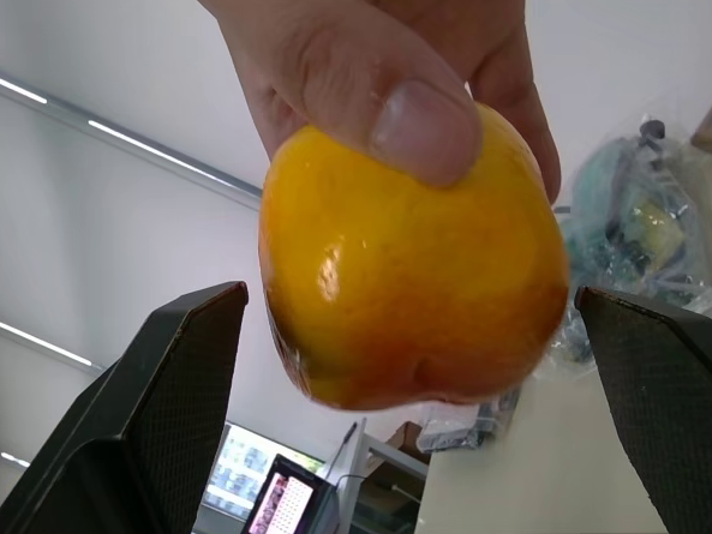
the spot at column 680, row 225 or the spot at column 347, row 389 farther away: the spot at column 680, row 225
fruit (x, y): column 413, row 249
the spot at column 289, row 209 z distance from camera: 8.7 centimetres
